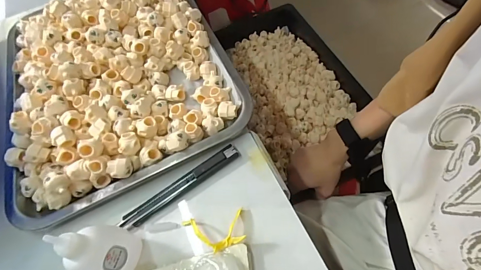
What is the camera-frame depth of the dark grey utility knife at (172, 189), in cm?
30.0
